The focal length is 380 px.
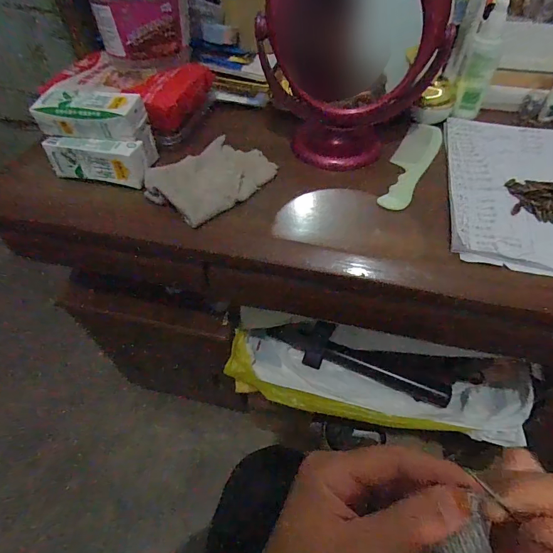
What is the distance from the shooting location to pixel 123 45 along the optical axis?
51.5 centimetres

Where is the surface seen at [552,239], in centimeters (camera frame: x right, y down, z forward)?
(29.8, -4.0, 41.0)

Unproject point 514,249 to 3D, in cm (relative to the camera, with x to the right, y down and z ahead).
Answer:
(25.0, -2.8, 39.9)

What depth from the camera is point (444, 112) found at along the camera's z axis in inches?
22.45

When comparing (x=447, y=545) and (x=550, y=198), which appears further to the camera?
(x=550, y=198)

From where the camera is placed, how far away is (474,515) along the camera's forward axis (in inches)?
7.12

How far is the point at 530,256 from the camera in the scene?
0.40 metres

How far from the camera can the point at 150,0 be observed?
1.632 ft

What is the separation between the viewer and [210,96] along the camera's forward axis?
0.58 metres

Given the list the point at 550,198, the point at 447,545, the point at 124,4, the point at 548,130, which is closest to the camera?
the point at 447,545

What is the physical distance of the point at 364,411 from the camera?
2.082 feet

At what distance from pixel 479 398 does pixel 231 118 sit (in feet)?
1.94

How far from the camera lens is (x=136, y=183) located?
471mm

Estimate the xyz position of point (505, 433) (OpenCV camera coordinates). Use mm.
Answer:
(363, 249, 603)

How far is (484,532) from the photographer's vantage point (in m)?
0.18

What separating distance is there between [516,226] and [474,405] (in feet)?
1.04

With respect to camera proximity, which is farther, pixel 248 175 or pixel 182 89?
pixel 182 89

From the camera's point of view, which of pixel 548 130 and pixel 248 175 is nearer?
pixel 248 175

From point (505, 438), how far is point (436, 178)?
1.406ft

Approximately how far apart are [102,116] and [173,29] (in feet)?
0.62

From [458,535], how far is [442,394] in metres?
0.45

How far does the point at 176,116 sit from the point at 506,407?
2.159 ft

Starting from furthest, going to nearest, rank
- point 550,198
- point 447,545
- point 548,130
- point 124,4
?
point 548,130 → point 124,4 → point 550,198 → point 447,545
